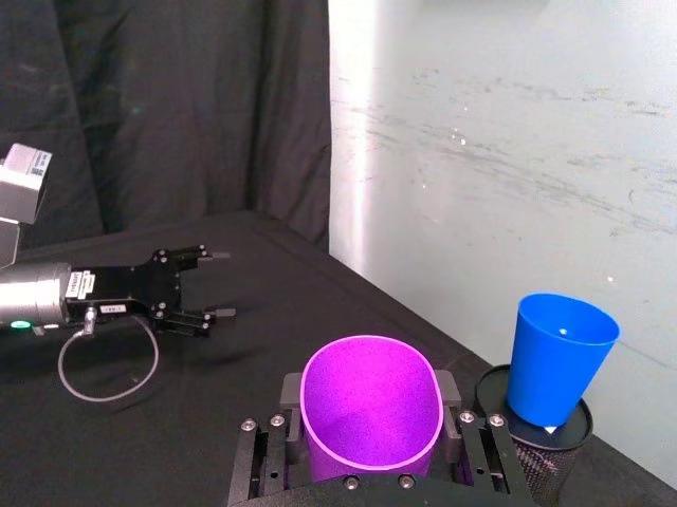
<question>Give me the depth of the purple cup located at [370, 406]. (in centimeters) Roughly is fine. Number only.</question>
<answer>17</answer>
<question>Need depth of the point at [273, 349] from the camera. (in centimeters) Roughly is fine. Number only.</question>
<answer>51</answer>
<question>Which of the point at [414, 310] and the point at [518, 480] is the camera farther from?</question>
<answer>point at [414, 310]</answer>
<question>In terms of distance from the camera, by what margin does the point at [343, 54] exceed the point at [208, 100] (centimeters)? Roughly is fine. Number only.</question>
<answer>24</answer>
<question>Estimate the camera's range to the point at [35, 438]. (in centimeters) Roughly is fine. Number only.</question>
<answer>38</answer>
<question>I'm wondering how far the point at [518, 480] is from the point at [35, 438]. (in centimeters) Roughly is fine. Number only.</question>
<answer>43</answer>
<question>What's the camera depth reading for the point at [20, 405] (centimeters)? Roughly is fine. Number only.</question>
<answer>41</answer>
